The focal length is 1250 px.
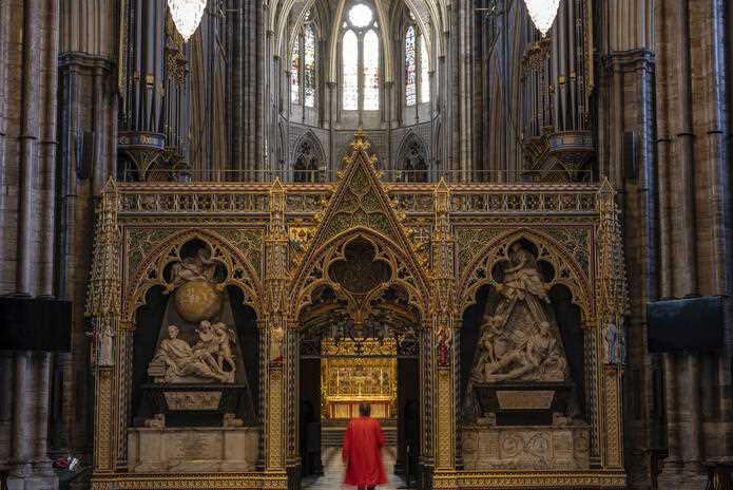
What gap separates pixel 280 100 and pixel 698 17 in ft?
138

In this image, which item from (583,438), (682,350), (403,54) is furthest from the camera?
(403,54)

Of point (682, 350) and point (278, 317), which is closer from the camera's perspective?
point (682, 350)

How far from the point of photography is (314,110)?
2640 inches

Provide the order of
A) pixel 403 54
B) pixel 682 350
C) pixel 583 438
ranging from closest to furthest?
pixel 682 350, pixel 583 438, pixel 403 54

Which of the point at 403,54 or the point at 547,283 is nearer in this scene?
the point at 547,283

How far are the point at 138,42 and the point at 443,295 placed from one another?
8.32m

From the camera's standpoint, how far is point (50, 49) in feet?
68.8

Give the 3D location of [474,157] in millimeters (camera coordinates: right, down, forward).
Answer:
(3866, -3127, 45035)

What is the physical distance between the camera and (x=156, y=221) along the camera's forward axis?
79.7 ft

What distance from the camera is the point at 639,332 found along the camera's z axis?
24534 mm

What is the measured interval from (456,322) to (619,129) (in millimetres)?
5175

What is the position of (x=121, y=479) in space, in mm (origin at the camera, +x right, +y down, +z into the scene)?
(-4570, 4383, 23458)

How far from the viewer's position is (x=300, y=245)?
24.3 meters

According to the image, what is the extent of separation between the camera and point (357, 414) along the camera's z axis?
42.7 metres

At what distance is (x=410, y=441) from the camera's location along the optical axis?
27499 mm

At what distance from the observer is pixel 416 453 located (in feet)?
88.7

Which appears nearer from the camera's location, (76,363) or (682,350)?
(682,350)

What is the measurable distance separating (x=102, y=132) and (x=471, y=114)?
2260 cm

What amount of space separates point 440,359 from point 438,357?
7cm

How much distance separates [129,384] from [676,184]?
10843 mm

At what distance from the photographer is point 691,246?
67.1 feet

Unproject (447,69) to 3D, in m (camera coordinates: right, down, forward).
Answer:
(3.44, -7.44, 53.08)
